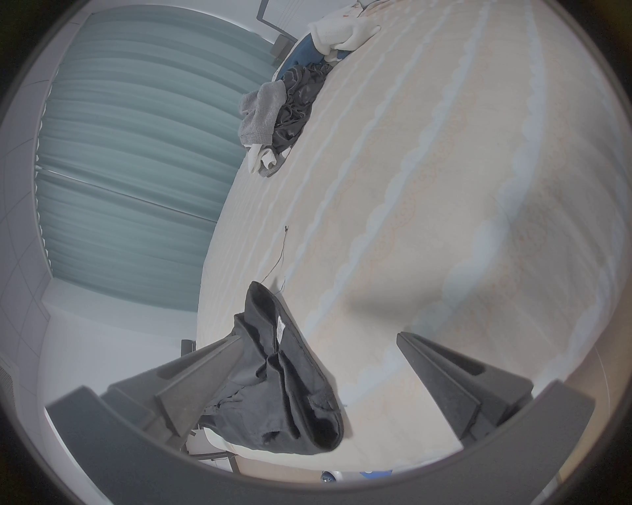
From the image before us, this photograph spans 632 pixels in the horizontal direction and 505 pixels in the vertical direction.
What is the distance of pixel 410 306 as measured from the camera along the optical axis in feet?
0.314

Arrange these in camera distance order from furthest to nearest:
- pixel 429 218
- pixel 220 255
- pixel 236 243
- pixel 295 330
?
pixel 220 255
pixel 236 243
pixel 295 330
pixel 429 218

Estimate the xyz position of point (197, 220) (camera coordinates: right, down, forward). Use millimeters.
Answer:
(-1205, -327, 1515)

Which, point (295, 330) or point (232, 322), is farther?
point (232, 322)

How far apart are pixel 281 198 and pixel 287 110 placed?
20.8 centimetres

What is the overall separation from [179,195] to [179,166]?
278mm

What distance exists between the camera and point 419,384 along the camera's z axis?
7.7 cm

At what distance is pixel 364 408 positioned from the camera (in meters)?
0.097

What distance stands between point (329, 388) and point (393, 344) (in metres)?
0.074

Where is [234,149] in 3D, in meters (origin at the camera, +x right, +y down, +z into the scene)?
(-0.710, -0.906, 1.265)

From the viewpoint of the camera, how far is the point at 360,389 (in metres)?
0.105

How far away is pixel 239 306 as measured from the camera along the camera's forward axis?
0.341 m

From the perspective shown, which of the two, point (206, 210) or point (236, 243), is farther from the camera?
point (206, 210)

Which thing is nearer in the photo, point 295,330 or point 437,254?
point 437,254

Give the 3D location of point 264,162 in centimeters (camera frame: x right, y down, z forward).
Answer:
(-11.3, -19.7, 33.9)

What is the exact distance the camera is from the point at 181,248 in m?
1.605

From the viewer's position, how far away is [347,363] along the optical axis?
12.0cm

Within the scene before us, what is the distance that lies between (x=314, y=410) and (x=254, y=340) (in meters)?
0.135

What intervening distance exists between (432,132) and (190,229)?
2.013 metres

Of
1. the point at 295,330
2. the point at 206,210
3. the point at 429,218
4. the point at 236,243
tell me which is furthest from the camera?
the point at 206,210

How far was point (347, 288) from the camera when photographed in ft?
0.460

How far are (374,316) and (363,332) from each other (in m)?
0.016

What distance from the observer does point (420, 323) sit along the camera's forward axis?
0.288 ft
